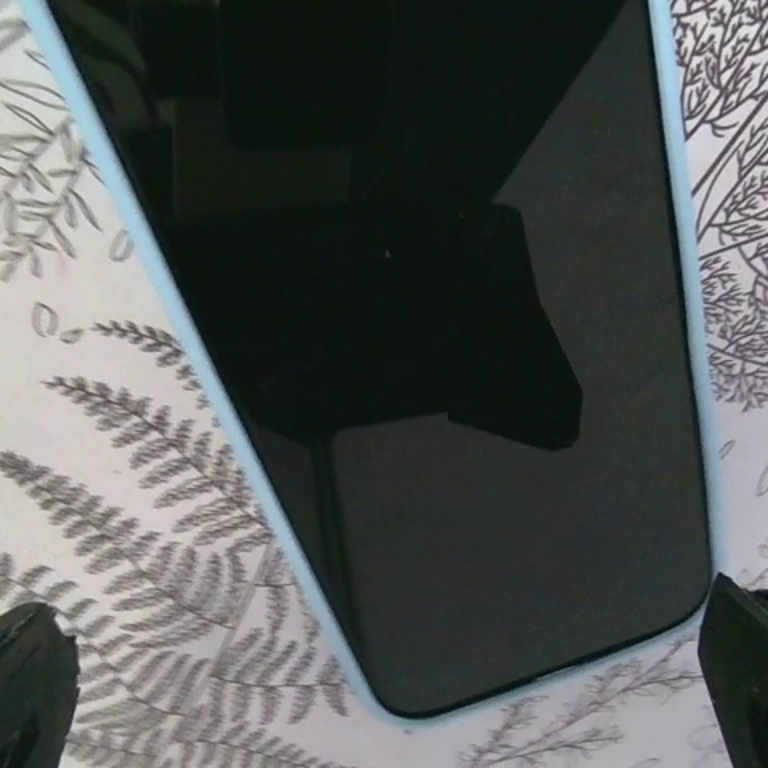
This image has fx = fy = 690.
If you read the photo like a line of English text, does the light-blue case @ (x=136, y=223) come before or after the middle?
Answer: before
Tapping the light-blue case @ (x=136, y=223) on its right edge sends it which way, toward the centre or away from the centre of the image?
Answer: away from the centre
